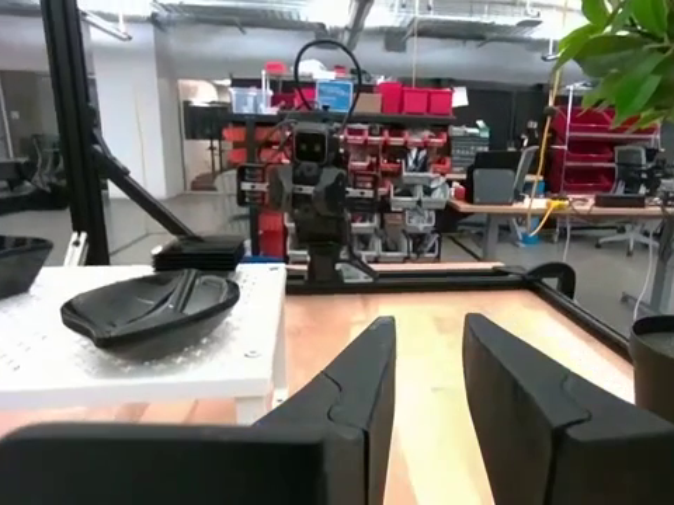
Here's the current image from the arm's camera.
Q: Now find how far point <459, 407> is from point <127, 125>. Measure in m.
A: About 5.127 m, straight-line.
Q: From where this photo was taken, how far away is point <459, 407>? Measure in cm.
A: Point <459, 407> sits about 43.8 cm away.
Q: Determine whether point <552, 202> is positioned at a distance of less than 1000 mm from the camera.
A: No.
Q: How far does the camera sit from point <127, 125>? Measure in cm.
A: 481.9 cm from the camera.
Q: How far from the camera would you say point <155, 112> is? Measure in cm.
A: Maybe 482.8 cm.
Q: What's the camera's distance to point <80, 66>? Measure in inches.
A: Looks like 25.6 in.
